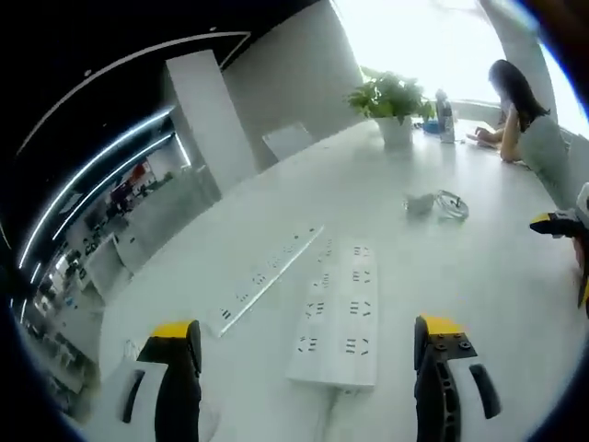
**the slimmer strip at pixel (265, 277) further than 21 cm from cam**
Yes.

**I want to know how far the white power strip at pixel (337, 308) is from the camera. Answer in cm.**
Maybe 20.2 cm.

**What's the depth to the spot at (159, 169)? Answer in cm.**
The spot at (159, 169) sits about 319.0 cm away.

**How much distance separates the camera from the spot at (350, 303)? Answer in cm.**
Depth: 20.1 cm.

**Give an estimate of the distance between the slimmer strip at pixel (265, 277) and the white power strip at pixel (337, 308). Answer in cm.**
~14.9 cm

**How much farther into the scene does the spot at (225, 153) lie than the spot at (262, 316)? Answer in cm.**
Roughly 210.0 cm farther from the camera.

